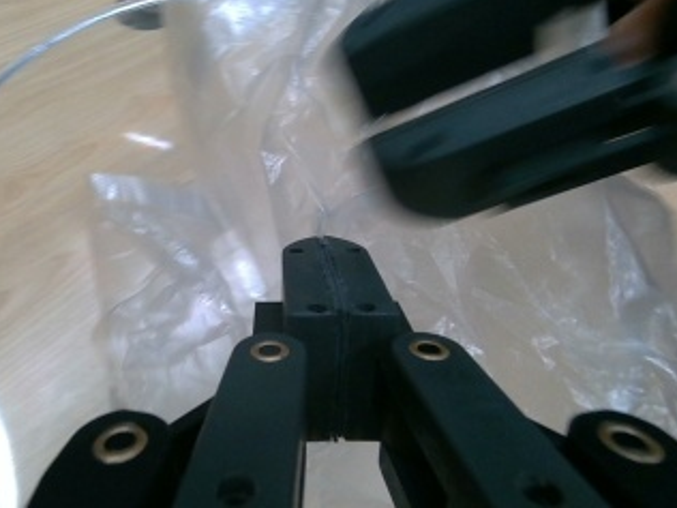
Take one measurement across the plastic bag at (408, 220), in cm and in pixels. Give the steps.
Actual size: about 38.9 cm
Edges: (96, 191), (674, 245)
Size in the image = sqrt((674 - 96)^2 + (245 - 191)^2) = 581 px
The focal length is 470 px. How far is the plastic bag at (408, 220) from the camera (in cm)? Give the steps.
Depth = focal length * actual size / size in the image = 470 * 38.9 / 581 = 31.5 cm
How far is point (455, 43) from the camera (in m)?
0.092
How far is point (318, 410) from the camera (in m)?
0.083
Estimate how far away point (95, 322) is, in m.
0.248
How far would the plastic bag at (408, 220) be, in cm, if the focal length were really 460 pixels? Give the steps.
Depth = focal length * actual size / size in the image = 460 * 38.9 / 581 = 30.8 cm
